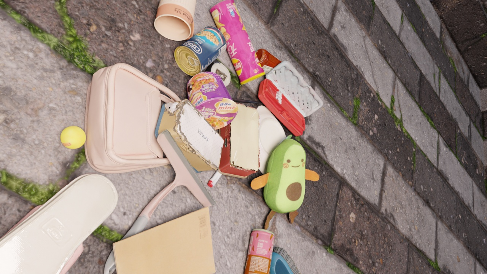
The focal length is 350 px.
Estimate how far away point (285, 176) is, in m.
0.860
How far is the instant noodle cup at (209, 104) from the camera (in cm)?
78.7
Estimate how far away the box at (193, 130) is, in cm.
72.9
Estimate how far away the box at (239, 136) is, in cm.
83.5
